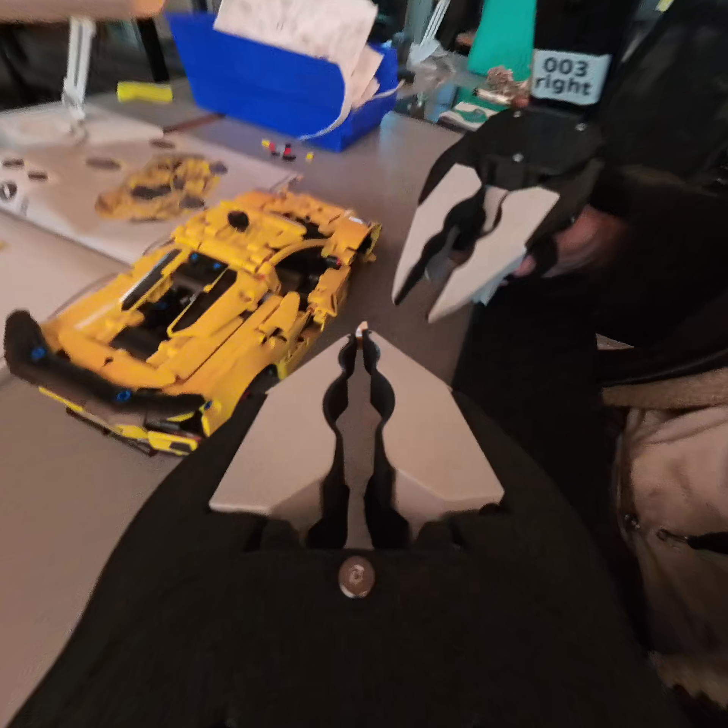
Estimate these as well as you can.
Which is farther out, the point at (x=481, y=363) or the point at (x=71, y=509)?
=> point at (x=481, y=363)
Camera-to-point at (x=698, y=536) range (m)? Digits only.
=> 0.176
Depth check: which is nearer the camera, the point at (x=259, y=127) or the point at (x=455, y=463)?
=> point at (x=455, y=463)
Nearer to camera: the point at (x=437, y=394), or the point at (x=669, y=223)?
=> point at (x=437, y=394)
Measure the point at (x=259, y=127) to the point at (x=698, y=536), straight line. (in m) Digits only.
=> 0.692
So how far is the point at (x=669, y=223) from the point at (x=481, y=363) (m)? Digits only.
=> 0.197
